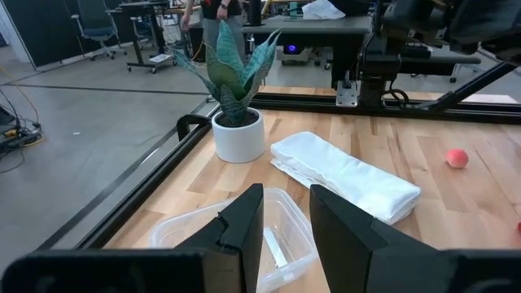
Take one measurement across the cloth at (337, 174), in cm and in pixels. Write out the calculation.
Real size ≈ 23.2 cm
Opposite edges: (276, 143), (410, 211)
Apparent size = √((410 - 276)² + (211 - 143)²) = 150 px
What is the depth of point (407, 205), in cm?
35.0
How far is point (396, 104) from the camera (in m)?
0.638
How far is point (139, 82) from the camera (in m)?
3.732
